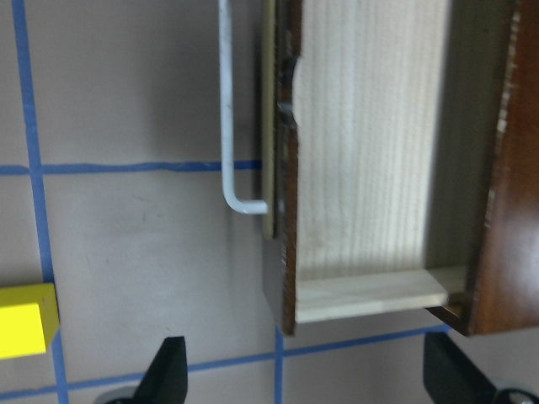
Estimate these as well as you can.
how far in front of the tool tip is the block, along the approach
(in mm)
178 mm
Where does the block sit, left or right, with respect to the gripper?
left
